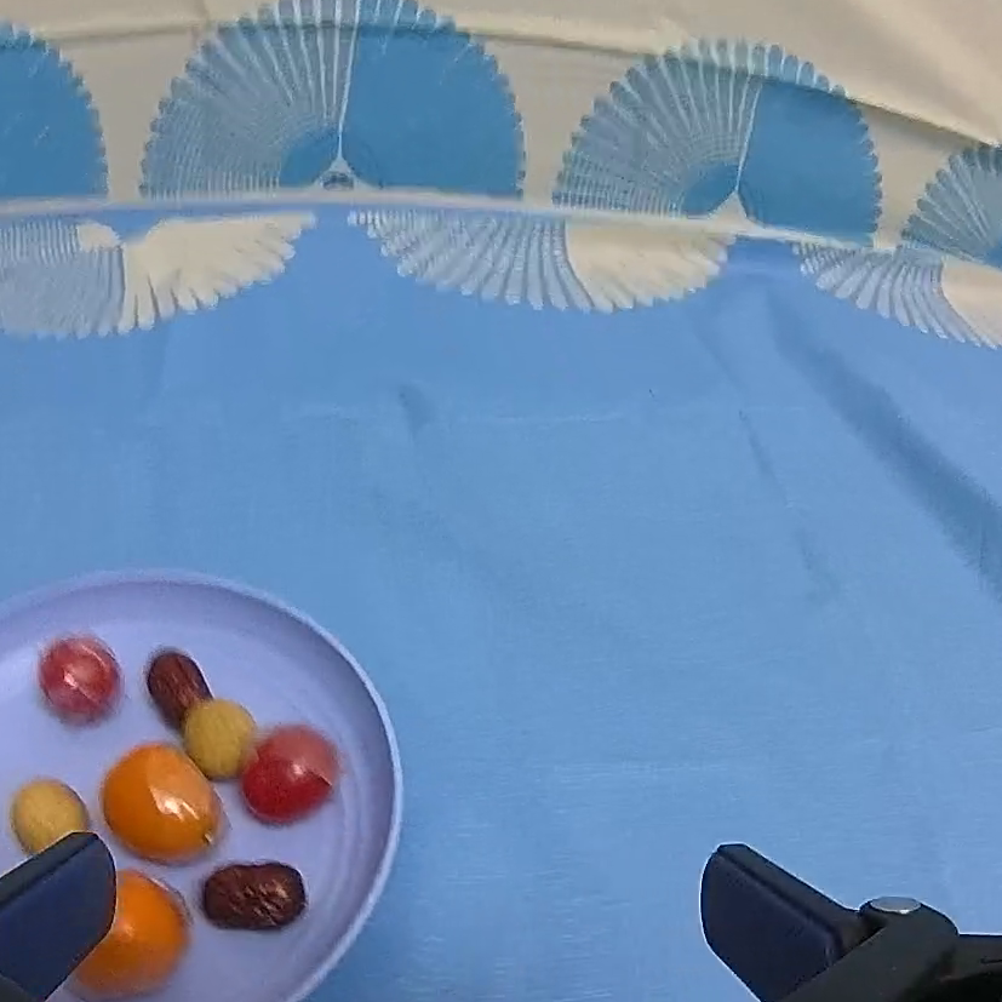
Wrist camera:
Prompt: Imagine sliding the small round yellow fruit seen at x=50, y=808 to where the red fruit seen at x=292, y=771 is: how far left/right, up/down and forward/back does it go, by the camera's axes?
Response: 3.1 inches right / 0.5 inches up / 0.4 inches forward.

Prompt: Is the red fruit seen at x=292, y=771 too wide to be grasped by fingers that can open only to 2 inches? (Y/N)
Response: N.

